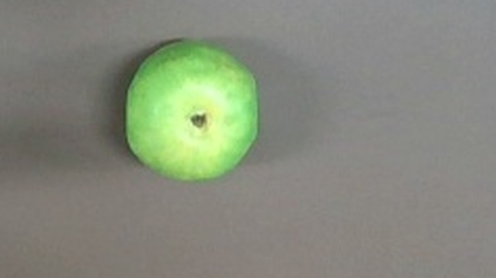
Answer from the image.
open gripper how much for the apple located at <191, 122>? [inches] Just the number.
2.8
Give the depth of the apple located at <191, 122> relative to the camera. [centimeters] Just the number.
43.7
